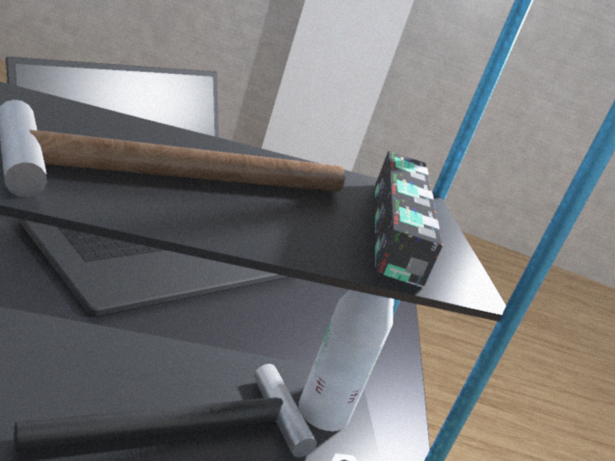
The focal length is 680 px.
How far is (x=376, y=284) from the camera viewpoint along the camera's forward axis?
1.672ft

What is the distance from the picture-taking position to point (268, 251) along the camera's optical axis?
50.2cm

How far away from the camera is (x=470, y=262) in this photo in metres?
0.594

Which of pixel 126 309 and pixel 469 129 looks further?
pixel 126 309

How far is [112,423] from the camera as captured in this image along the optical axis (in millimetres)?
619

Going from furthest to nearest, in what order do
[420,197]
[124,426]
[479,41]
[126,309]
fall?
[479,41]
[126,309]
[124,426]
[420,197]

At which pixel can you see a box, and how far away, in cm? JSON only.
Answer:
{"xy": [405, 220], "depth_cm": 52.9}

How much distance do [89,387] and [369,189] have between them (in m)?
0.345

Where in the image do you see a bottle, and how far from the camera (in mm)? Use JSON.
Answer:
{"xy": [346, 359], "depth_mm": 688}

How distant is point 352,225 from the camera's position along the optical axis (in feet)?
1.929

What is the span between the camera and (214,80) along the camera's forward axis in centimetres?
110.9

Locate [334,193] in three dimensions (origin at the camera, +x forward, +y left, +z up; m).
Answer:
(0.638, -0.026, 0.035)

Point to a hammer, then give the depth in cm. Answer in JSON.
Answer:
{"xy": [139, 158], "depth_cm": 53.3}

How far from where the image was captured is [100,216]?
18.66 inches

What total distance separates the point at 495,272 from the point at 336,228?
241.5cm

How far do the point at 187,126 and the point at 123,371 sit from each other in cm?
48.2

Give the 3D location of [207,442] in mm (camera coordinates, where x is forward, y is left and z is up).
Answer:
(666, 99, -209)

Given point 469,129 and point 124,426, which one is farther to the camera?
point 469,129

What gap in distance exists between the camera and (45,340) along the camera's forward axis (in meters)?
0.721

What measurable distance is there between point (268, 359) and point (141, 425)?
0.681 feet
